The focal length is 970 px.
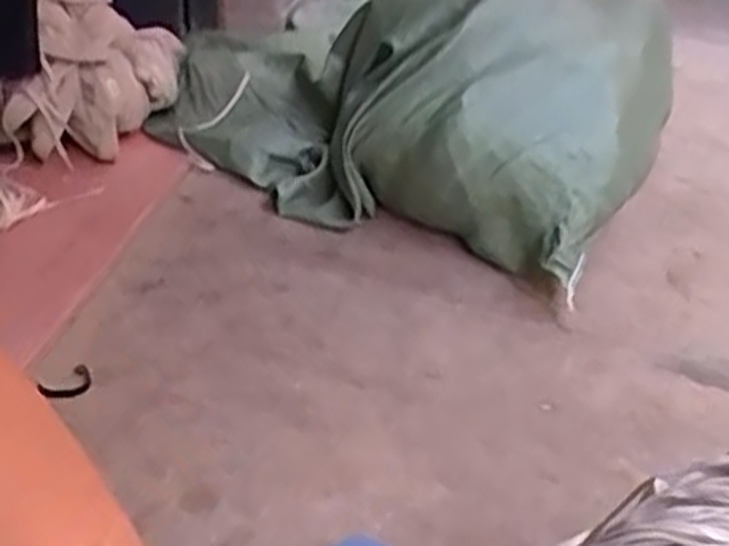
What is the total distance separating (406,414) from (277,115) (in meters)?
0.856

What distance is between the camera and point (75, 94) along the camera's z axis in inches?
66.57

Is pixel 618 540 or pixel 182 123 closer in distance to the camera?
pixel 618 540

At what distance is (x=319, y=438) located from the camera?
1.058m

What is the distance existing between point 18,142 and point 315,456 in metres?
0.931

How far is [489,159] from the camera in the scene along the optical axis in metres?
1.450

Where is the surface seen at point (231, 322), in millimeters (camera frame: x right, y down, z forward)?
(-184, 68, 1350)

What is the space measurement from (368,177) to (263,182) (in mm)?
217

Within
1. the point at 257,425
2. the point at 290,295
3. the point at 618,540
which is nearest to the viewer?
the point at 618,540

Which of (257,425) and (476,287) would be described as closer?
(257,425)

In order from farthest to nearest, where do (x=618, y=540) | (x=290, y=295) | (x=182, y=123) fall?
(x=182, y=123) > (x=290, y=295) > (x=618, y=540)

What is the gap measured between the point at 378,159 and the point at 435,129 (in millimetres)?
108

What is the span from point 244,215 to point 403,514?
74.8 cm

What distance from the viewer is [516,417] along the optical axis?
46.56 inches

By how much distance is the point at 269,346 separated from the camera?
49.95 inches

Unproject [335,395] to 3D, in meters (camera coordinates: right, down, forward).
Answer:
(-0.036, 0.149, 1.185)

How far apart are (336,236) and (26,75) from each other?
2.078ft

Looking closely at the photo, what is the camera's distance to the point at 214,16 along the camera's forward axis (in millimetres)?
2371

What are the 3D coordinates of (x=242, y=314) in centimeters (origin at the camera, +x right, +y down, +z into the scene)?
(-17.0, 5.8, 136.0)

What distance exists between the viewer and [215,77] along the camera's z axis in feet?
6.403

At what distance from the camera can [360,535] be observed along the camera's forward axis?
92.4 cm

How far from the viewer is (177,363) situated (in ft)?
4.046

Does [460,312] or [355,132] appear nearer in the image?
[460,312]
